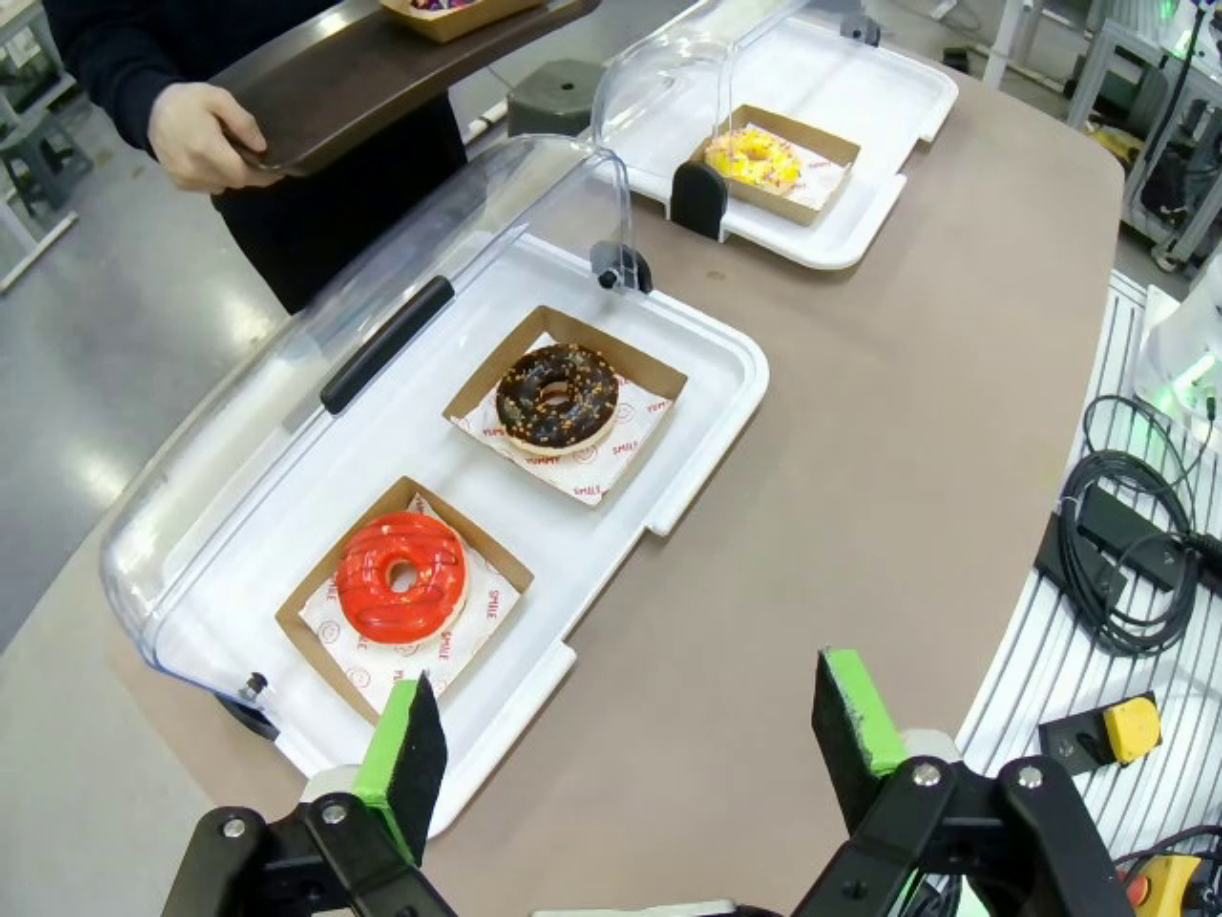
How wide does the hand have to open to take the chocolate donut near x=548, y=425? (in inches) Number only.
4

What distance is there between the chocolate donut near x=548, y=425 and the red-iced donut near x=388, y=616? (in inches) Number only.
7

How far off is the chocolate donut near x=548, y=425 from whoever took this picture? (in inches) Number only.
20

